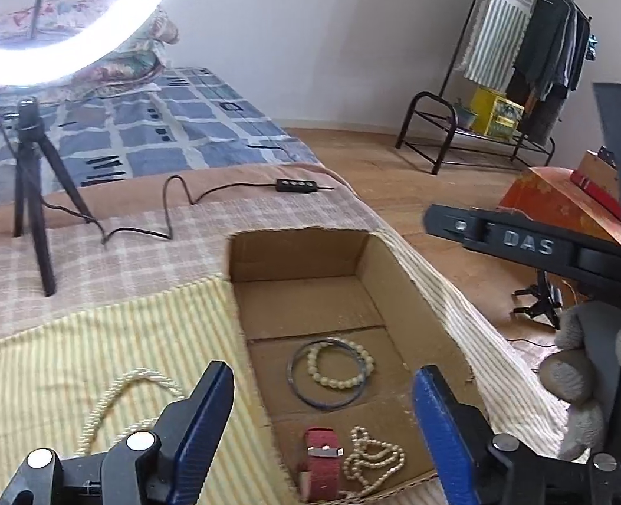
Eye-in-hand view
* **nearest to cam (the open cardboard box seen at (400, 314)|the red watch seen at (322, 463)):** The red watch
* **the tripod seen at (30, 200) vs point (79, 422) farther:** The tripod seen at (30, 200)
* **Euclidean distance the tripod seen at (30, 200) to the red watch seen at (322, 463):** 36.3 cm
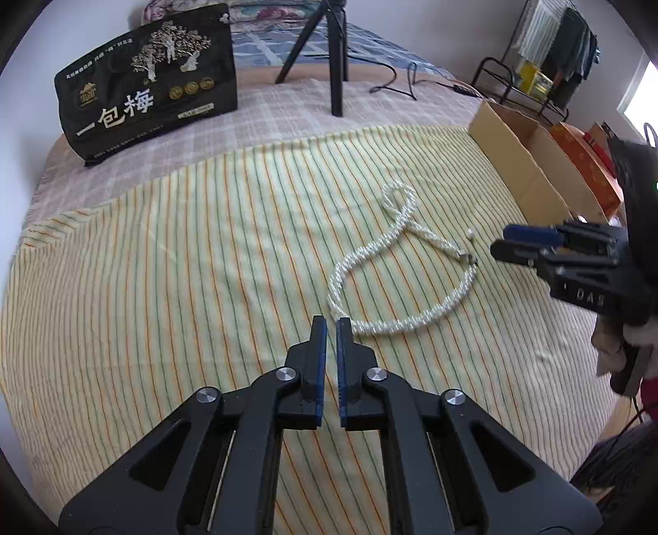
* **nearest to cam (the black pouch seen at (150, 80)|point (126, 337)):** Point (126, 337)
* **point (328, 151) vs the striped sheet seen at (165, 268) farther:** Point (328, 151)
* **Euclidean distance the black pouch seen at (150, 80) to the striped sheet seen at (165, 268):** 23.2 cm
